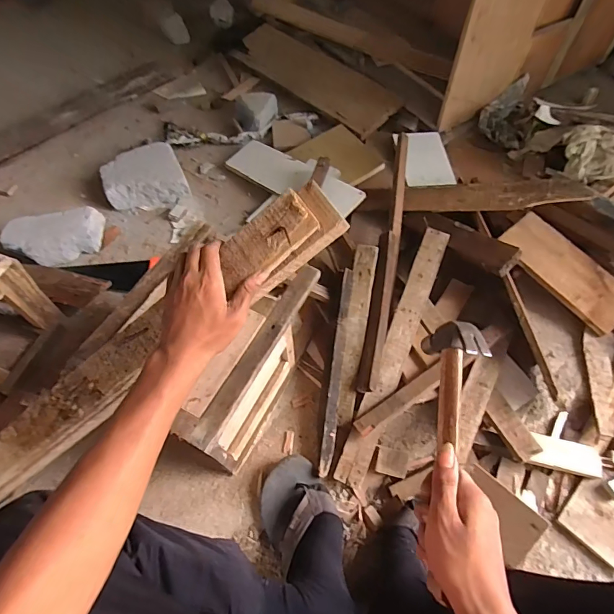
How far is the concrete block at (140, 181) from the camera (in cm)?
109.9
